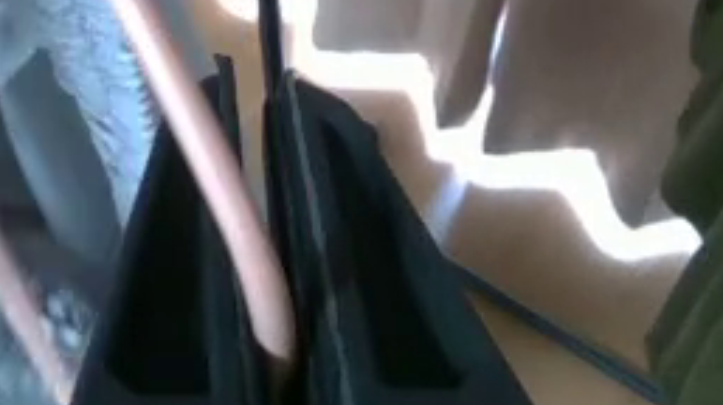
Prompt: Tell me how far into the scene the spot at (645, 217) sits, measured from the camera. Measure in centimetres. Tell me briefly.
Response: Roughly 115.1 cm.

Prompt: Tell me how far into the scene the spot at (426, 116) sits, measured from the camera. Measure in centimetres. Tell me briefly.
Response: Roughly 122.3 cm.

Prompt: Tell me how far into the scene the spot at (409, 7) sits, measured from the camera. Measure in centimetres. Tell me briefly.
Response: Roughly 113.3 cm.

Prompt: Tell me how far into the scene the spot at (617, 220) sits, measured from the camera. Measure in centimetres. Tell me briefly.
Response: Roughly 115.5 cm.

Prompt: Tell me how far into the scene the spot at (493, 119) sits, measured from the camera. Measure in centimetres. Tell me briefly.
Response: Roughly 120.6 cm.

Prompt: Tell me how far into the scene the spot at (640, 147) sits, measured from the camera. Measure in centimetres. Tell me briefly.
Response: Roughly 113.9 cm.

